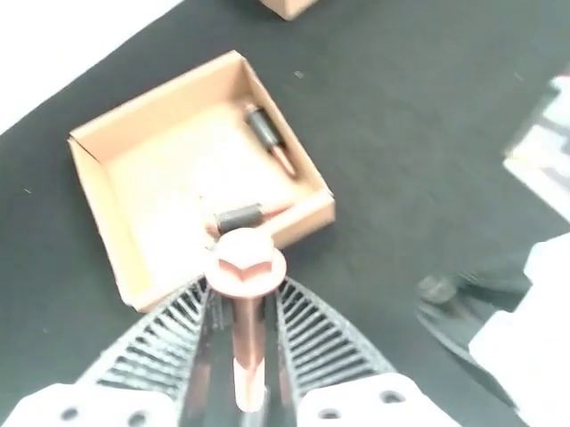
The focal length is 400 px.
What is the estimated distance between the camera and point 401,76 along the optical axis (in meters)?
0.354

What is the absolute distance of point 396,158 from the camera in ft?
1.061

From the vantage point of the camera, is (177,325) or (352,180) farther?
(352,180)

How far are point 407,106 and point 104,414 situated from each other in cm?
33.0

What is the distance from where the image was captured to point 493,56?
0.356m

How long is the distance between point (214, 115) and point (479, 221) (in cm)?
23.0

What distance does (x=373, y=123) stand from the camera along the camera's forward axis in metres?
0.338

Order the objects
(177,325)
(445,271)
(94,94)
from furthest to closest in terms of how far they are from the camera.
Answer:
(94,94)
(445,271)
(177,325)

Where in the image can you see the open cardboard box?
(99, 214)

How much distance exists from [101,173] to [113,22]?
17.1 cm

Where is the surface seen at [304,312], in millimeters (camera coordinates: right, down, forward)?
(7, 26, 101)

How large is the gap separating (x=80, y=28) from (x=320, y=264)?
318 millimetres

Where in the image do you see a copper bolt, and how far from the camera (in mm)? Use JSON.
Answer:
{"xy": [242, 268], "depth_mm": 111}

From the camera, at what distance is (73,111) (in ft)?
1.224

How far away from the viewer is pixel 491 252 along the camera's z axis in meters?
0.289

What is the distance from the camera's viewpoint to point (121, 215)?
32.0 centimetres

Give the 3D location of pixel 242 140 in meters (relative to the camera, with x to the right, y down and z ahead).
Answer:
(-0.028, -0.057, 0.343)

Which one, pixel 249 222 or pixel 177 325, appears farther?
pixel 249 222

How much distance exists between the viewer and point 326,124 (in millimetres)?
342
